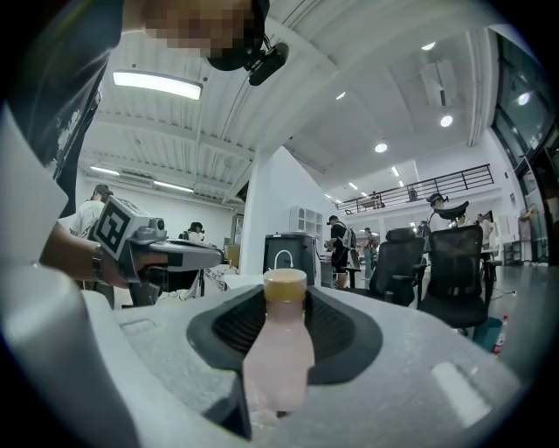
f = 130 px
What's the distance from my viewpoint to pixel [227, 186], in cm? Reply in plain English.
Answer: Measured from the camera, pixel [227, 186] is 367.3 cm away.
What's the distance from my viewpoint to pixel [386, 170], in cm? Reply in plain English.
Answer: Measured from the camera, pixel [386, 170] is 573.0 cm away.
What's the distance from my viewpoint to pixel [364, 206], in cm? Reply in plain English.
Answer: Measured from the camera, pixel [364, 206] is 614.9 cm away.
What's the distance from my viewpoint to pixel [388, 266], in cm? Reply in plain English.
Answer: Measured from the camera, pixel [388, 266] is 108.5 cm away.
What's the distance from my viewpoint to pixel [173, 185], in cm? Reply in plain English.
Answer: Measured from the camera, pixel [173, 185] is 304.8 cm away.
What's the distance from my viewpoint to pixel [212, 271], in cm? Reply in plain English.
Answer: Measured from the camera, pixel [212, 271] is 163.6 cm away.
